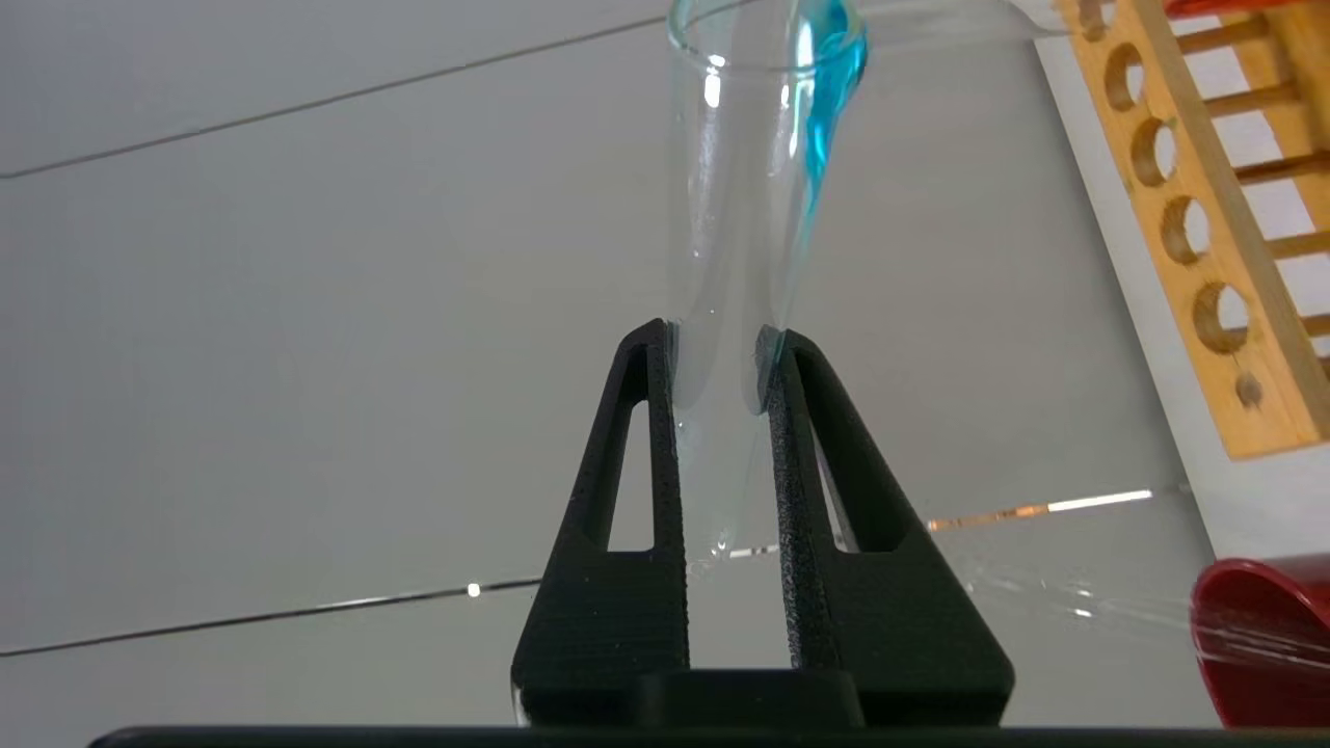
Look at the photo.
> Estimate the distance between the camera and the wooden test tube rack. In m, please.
0.191 meters.
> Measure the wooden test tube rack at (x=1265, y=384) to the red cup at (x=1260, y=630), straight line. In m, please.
0.101 meters.
